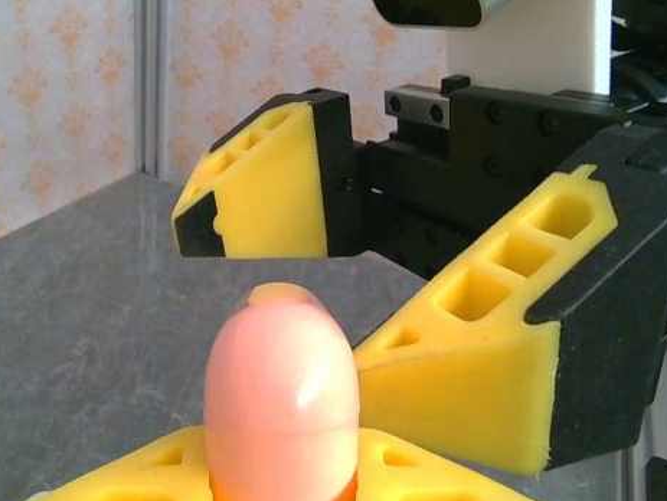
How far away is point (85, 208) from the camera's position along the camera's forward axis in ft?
2.441

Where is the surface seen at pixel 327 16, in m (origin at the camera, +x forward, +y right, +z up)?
(0.707, -0.008, 0.292)

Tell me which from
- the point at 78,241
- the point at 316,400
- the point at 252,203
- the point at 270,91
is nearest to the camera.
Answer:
the point at 316,400

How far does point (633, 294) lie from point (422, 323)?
1.43 inches

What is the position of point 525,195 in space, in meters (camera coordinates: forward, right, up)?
(0.158, 0.051, 0.015)

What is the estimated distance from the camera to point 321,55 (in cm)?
73.1

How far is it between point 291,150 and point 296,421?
131 mm

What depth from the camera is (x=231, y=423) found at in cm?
6.8

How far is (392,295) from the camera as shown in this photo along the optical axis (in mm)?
699

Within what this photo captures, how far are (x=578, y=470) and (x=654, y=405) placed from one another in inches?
5.97

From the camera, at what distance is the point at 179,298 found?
62.0 cm

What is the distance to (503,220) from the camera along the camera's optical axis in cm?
11.6

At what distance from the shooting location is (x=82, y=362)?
513 mm

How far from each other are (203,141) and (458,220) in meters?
0.734

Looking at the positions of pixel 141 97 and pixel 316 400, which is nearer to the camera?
pixel 316 400

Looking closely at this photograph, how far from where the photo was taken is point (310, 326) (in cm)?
7.4

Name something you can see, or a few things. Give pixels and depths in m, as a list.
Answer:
- pink pebble-shaped charging case (283, 409): 0.067 m

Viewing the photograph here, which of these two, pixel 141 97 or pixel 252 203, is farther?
pixel 141 97
